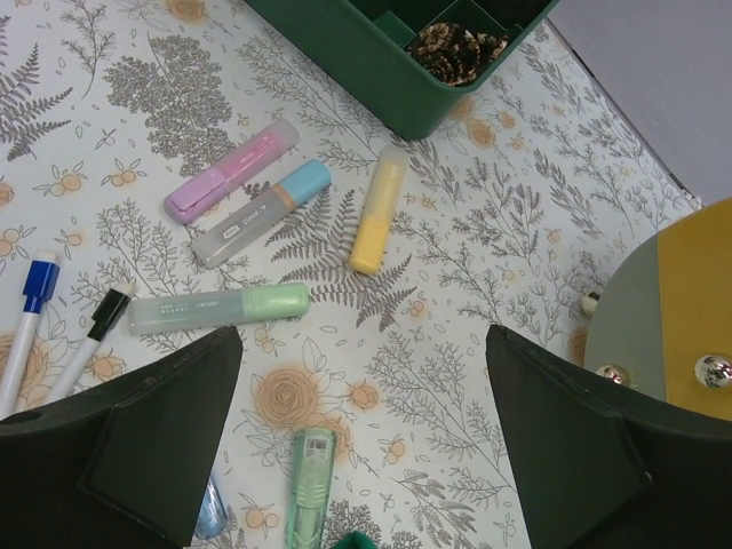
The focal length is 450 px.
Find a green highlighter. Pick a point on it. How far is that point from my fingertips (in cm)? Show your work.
Where the fingertips would meet: pixel (362, 337), depth ≈ 14.9 cm
Green highlighter: pixel (313, 443), depth ≈ 29.7 cm
Forward = object depth - fingertip depth = 29.7 - 14.9 = 14.8 cm
Right of the fingertips ≈ -3.3 cm
Down from the fingertips ≈ 8.9 cm
Total distance = √(forward² + right² + down²) = √(14.8² + (-3.3)² + 8.9²) = 17.6 cm
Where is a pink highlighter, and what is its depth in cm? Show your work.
Position in the image: (217, 182)
Edges: (170, 215), (293, 126)
Size in pixels = √((293 - 170)² + (215 - 126)²) = 152 px
Real size ≈ 11.9 cm
Distance = focal length · real size / size in pixels = 450 · 11.9 / 152 = 35.2 cm
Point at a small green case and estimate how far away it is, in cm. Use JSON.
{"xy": [357, 39], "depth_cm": 34.0}
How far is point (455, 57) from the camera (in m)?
0.376
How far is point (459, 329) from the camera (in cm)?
36.6
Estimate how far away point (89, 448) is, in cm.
6.9
